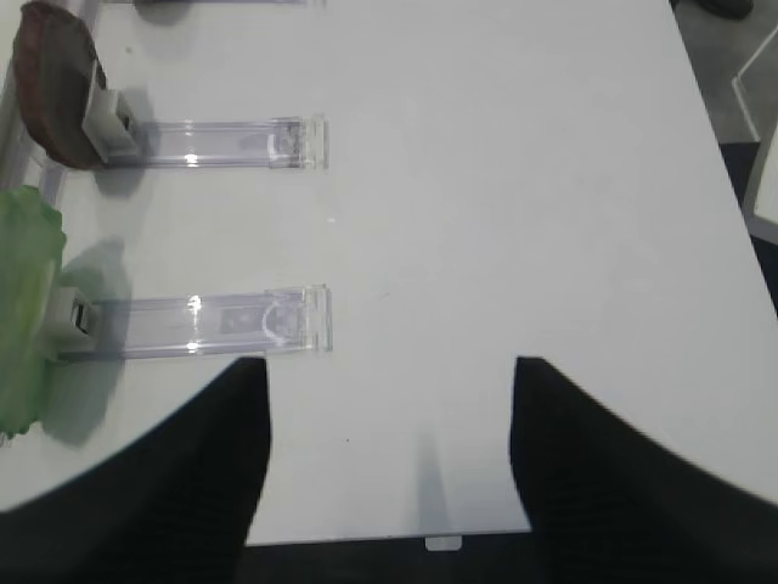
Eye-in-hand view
Which is closer to the gripper's fingertips, the lettuce at x=24, y=304 or the spare meat patty at x=56, y=79?
A. the spare meat patty
B. the lettuce
B.

